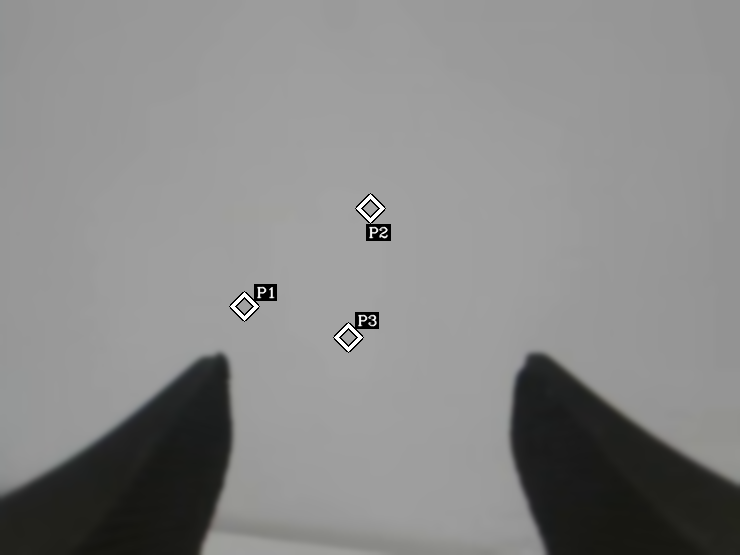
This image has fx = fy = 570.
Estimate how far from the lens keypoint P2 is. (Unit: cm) 43.5
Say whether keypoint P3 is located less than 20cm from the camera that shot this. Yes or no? no
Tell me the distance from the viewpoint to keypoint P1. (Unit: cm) 48.9
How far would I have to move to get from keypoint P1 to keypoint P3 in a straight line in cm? 9.5
